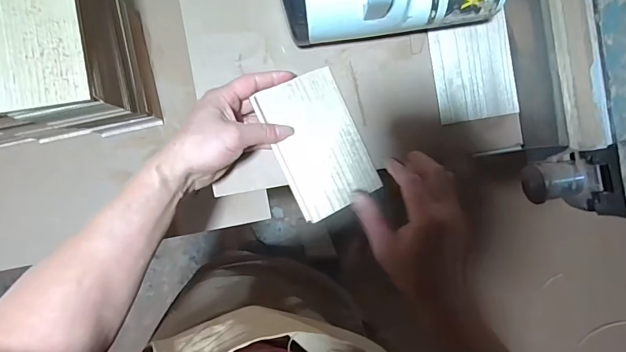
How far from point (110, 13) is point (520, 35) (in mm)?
511

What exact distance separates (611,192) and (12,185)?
35.35 inches

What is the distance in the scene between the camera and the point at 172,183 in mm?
368

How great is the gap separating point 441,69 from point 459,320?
0.951 feet

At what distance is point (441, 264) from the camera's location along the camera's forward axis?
14.39 inches

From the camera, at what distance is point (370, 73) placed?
18.54 inches

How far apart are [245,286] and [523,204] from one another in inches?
68.90

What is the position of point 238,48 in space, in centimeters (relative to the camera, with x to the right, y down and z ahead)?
(-9.3, -15.8, 47.4)

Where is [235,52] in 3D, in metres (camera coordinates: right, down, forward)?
(-0.097, -0.153, 0.473)

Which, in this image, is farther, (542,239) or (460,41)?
(542,239)

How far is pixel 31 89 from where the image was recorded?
15.77 inches

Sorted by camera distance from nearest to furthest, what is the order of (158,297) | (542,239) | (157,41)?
(157,41) < (158,297) < (542,239)

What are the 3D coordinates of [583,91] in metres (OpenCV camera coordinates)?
(0.284, -0.088, 0.400)

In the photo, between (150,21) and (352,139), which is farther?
(150,21)

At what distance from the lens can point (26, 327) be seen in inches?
11.32

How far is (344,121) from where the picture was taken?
455 mm

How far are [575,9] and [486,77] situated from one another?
10.9 centimetres

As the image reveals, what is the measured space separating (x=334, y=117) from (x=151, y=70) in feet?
1.098

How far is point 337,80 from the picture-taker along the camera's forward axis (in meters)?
0.472

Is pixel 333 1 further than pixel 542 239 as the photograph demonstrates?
No

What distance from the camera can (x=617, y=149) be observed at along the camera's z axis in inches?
17.11

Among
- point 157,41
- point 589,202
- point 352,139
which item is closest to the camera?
point 352,139

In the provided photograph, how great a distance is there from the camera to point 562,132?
0.405m
